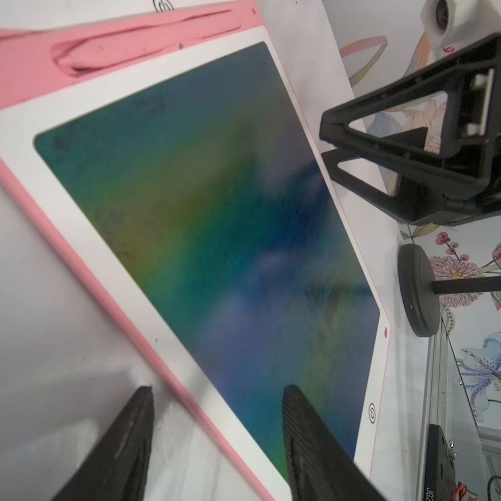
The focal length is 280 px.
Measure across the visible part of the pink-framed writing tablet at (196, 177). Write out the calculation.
Actual size ≈ 29.7 cm
Endpoints: (75, 28), (379, 403)
Size in pixels = √((379 − 75)² + (403 − 28)²) = 483 px
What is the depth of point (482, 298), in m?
0.444
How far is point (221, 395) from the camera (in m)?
0.118
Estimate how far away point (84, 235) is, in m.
0.090
